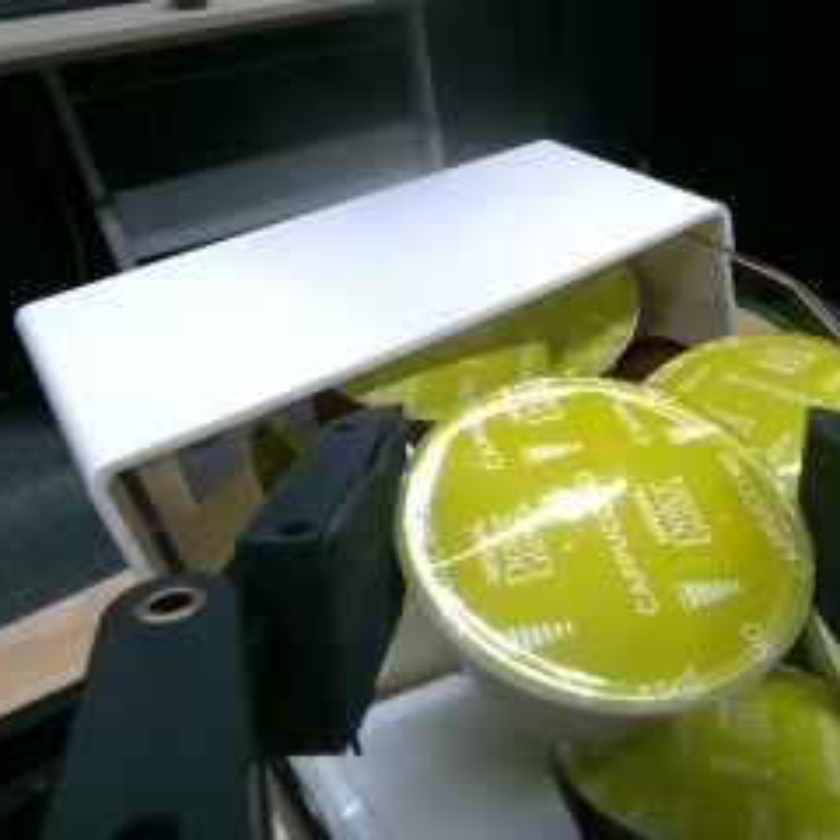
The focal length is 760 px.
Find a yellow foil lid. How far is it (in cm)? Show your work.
Pixel: (603, 544)
Edges: (400, 546), (810, 546)
Size in pixels = 810 - 400 = 410 px
Actual size ≈ 4.7 cm
Distance = focal length · actual size / size in pixels = 760 · 4.7 / 410 = 8.7 cm
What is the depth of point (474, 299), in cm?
14.3
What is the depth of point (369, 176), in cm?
180.3
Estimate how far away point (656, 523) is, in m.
0.09
